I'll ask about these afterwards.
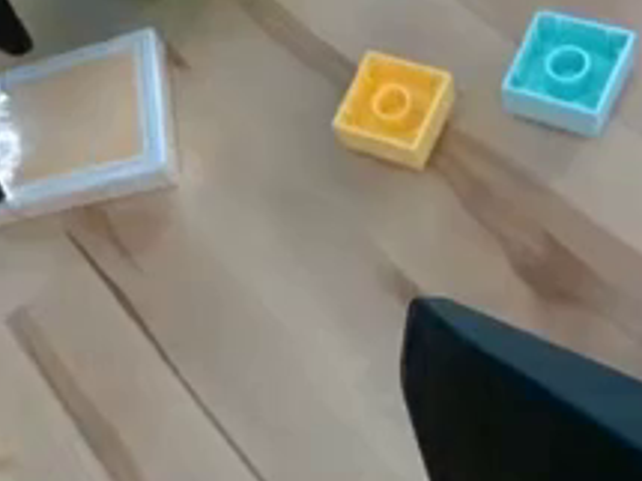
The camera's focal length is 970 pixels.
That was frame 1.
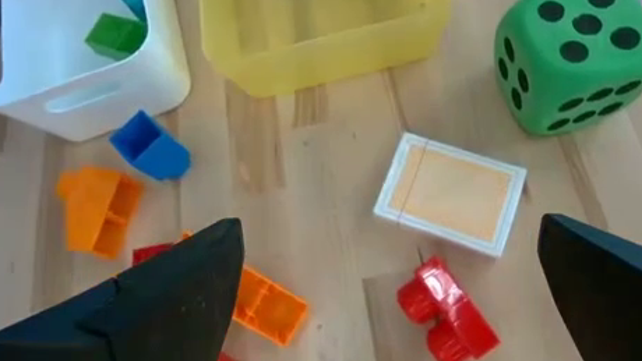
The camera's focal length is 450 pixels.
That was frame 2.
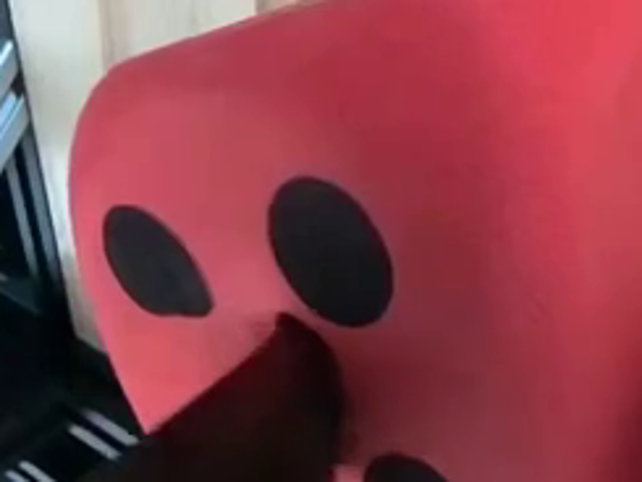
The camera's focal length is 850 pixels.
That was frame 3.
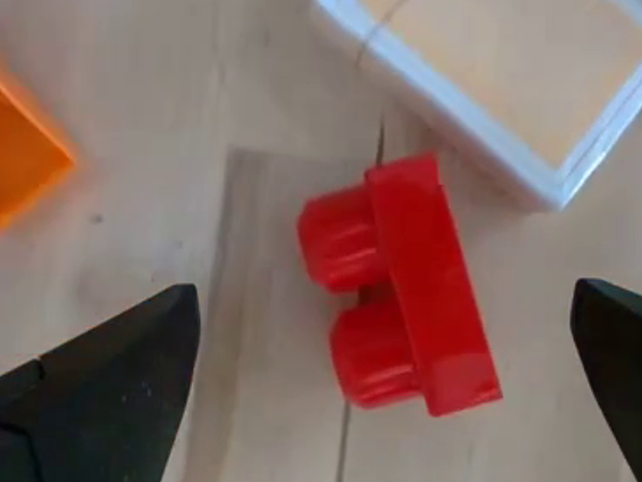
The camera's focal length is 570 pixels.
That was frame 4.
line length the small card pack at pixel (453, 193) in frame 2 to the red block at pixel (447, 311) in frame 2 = 80 millimeters
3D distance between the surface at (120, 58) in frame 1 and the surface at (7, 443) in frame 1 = 165 millimeters
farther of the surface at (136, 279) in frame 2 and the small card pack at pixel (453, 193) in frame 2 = The small card pack at pixel (453, 193) in frame 2
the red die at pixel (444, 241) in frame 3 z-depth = 80 millimeters
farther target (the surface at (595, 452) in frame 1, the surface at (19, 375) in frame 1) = The surface at (19, 375) in frame 1
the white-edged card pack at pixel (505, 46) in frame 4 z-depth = 155 millimeters
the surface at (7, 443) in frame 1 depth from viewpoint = 376 millimeters
